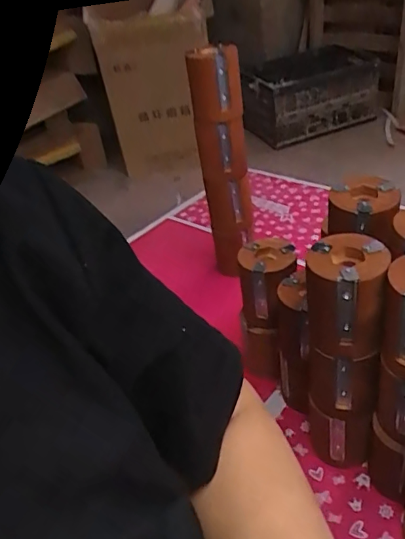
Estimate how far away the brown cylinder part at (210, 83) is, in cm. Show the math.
Edge pixels: (214, 45), (214, 122)
Actual size ≈ 12.0 cm
Size in the image = 122 − 45 = 77 px
Focal length ≈ 500 px
Distance from the camera = focal length × actual size ÷ size in the image = 500 × 12.0 ÷ 77 = 77.9 cm
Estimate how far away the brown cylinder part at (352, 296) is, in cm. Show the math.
Edge pixels: (348, 233), (348, 357)
Actual size ≈ 12.7 cm
Size in the image = 357 − 233 = 124 px
Distance from the camera = focal length × actual size ÷ size in the image = 500 × 12.7 ÷ 124 = 51.2 cm
